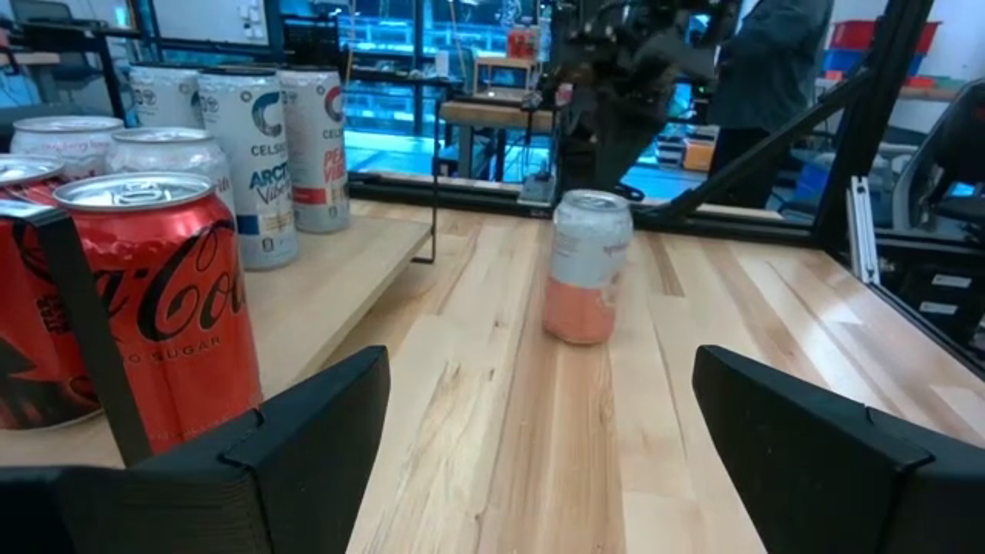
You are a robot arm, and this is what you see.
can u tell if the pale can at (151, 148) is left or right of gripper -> My answer: left.
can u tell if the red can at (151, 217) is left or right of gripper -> My answer: left.
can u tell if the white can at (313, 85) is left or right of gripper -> My answer: left.
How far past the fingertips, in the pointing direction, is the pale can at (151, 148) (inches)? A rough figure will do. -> 8 in in the pointing direction.
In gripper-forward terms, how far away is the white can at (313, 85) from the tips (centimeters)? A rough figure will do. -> 36 cm forward.
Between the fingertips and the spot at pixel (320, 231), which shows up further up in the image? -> In the image, the spot at pixel (320, 231) appears further up.
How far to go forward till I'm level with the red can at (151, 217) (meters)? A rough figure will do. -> It's 0.09 m.
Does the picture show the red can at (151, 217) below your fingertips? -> No.
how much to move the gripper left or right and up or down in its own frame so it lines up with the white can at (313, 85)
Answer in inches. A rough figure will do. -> Shift 7 in left and 3 in up.
